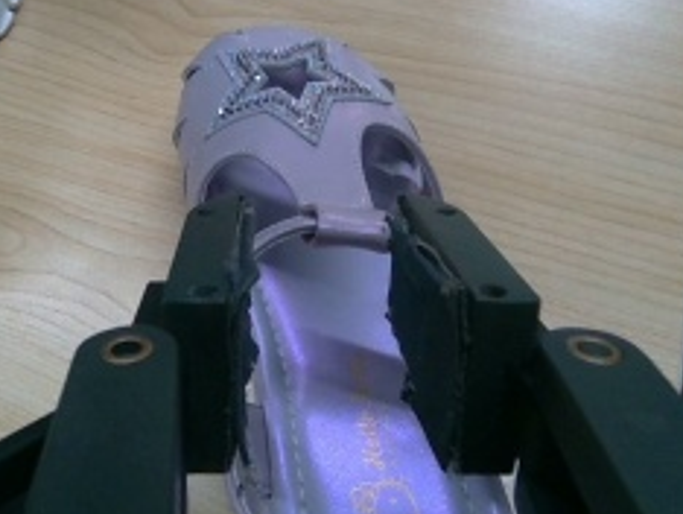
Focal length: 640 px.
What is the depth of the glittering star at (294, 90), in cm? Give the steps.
Physical span ≈ 4.1 cm
Edges: (237, 84), (390, 101)
Span in the image = √((390 - 237)² + (101 - 84)²) = 154 px
Depth = focal length · physical span / span in the image = 640 · 4.1 / 154 = 17.0 cm
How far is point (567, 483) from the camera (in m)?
0.07
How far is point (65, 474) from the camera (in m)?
0.05
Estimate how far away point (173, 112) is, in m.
0.23
